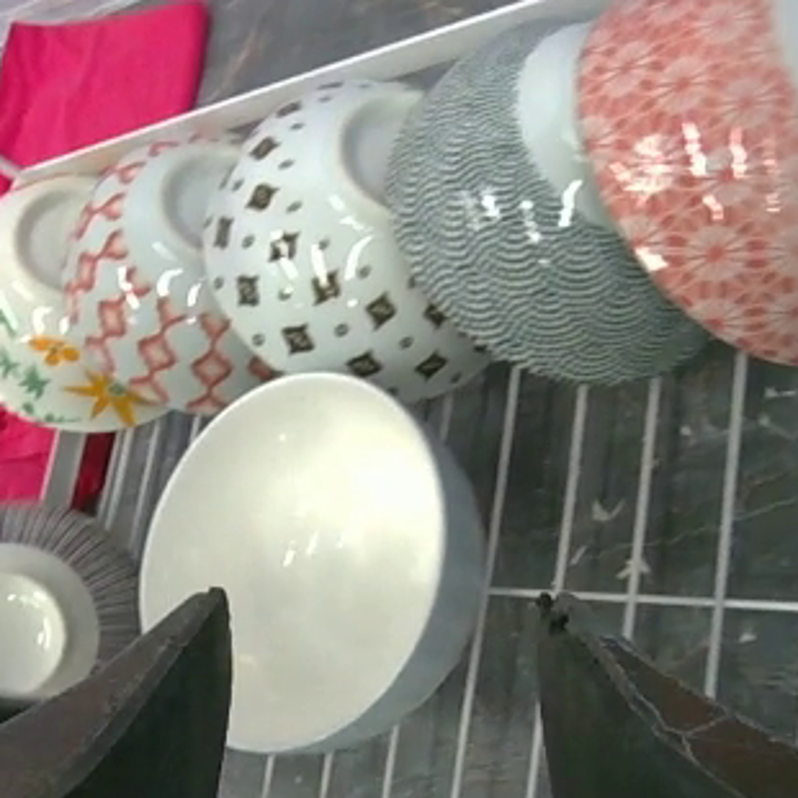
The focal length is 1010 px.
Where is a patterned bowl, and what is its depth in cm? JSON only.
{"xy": [510, 240], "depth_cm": 26.8}
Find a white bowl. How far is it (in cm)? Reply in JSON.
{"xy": [317, 503], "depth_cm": 32.1}
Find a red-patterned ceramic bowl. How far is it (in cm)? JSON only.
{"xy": [786, 99], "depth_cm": 21.9}
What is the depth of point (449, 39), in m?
0.33
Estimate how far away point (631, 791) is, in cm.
9.1
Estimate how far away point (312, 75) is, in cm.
34.4
